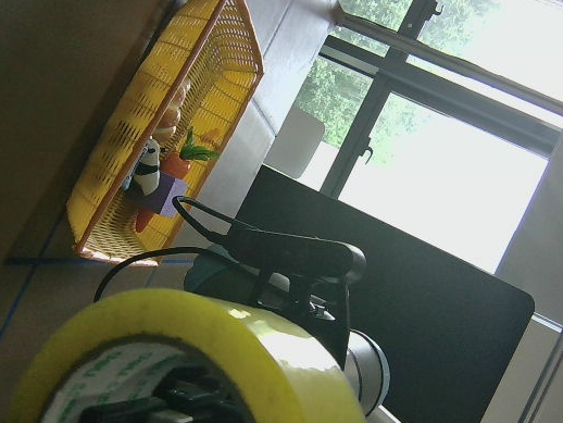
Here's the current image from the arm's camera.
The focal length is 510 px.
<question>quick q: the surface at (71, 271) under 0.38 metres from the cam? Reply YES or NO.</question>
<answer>NO</answer>
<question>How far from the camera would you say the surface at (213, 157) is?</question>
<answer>0.859 metres</answer>
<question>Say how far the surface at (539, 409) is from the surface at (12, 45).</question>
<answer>1.373 metres</answer>
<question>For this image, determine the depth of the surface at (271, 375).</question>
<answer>0.151 metres</answer>
